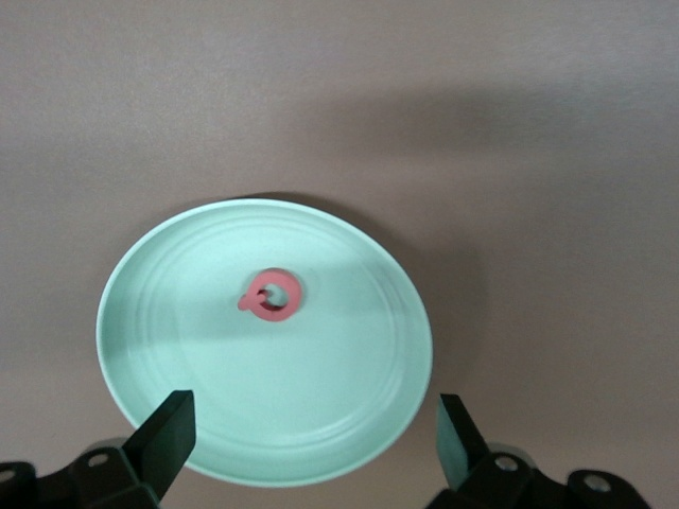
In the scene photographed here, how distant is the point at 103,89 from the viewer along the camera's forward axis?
8.62 inches

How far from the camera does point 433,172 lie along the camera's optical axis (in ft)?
0.769

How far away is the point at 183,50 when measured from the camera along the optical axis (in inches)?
8.38

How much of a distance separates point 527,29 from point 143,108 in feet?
0.679

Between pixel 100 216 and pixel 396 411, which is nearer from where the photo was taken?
pixel 100 216

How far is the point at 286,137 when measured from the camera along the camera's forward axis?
0.747ft

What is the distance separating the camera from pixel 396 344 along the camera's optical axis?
0.260 m

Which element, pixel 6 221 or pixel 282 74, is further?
pixel 6 221

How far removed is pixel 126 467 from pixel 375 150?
0.609 ft

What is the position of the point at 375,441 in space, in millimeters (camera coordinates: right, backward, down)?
(21, -269, 120)

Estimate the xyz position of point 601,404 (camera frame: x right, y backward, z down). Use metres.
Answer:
(0.183, -0.289, 0.103)

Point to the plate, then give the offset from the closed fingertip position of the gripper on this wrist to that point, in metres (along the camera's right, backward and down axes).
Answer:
(350, 403), offset (0.016, -0.114, 0.036)

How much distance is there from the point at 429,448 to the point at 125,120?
0.294 m

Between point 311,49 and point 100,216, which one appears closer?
point 311,49

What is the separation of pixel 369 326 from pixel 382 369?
32 mm

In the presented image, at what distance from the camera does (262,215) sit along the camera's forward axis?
230 mm

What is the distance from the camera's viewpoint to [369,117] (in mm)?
224

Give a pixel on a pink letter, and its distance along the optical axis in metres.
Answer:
(273, 296), 0.253 metres

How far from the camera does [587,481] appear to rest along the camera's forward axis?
96 millimetres
